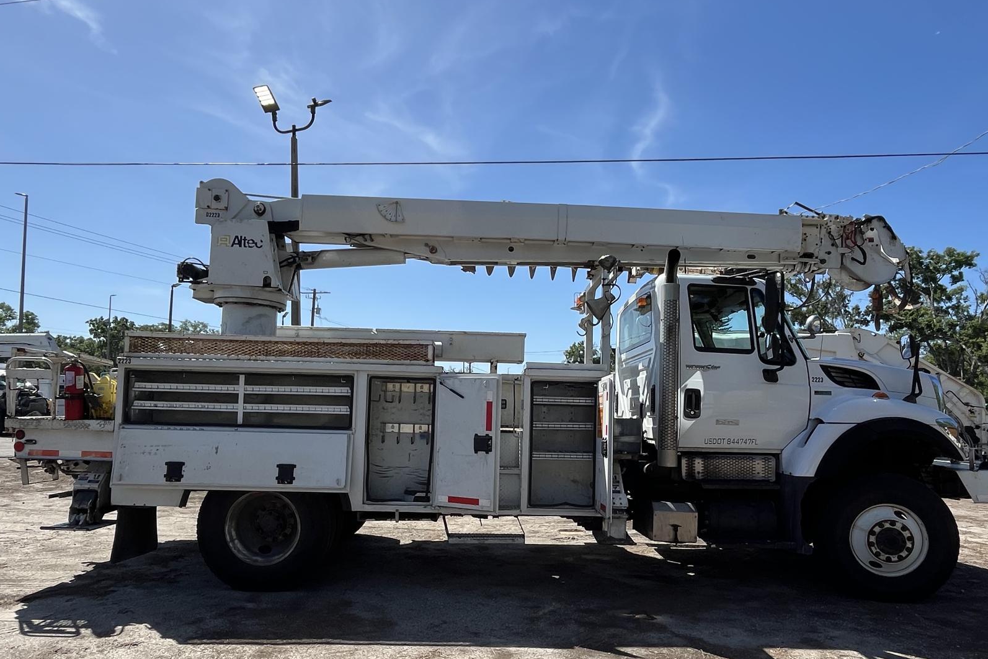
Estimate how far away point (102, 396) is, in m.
5.99
